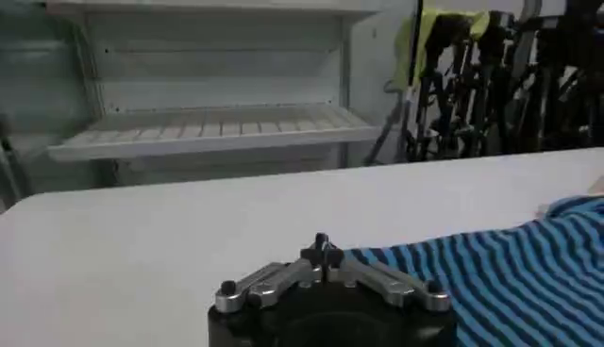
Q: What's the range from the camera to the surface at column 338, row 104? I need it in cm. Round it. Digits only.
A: 127
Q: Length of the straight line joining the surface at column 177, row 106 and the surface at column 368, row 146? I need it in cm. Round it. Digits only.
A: 71
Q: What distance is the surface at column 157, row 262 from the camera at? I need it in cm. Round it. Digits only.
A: 29
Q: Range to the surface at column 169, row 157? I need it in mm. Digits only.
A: 1186
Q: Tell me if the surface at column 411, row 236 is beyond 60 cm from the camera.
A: no
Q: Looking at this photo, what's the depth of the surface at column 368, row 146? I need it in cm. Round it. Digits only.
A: 108
